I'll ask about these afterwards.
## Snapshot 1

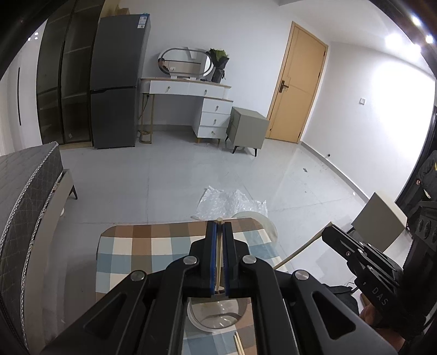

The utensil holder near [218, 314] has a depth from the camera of 25 cm.
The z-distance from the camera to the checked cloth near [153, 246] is 46 cm.
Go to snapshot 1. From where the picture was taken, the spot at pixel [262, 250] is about 53 cm away.
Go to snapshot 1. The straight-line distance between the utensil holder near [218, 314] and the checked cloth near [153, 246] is 29 cm.
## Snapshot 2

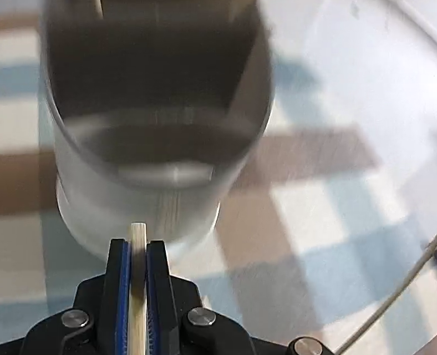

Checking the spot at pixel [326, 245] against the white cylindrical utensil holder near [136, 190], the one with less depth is the white cylindrical utensil holder near [136, 190].
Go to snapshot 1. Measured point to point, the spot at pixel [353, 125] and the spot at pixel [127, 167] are 301 cm apart.
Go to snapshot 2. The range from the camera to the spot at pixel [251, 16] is 17 cm.
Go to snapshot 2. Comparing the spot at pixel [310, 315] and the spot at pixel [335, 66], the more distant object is the spot at pixel [335, 66].
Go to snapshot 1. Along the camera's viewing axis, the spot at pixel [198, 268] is 7 cm out.
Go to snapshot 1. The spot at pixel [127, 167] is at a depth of 131 cm.
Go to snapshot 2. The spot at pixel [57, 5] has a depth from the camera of 15 cm.
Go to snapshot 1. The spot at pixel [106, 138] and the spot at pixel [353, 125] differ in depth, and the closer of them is the spot at pixel [106, 138].
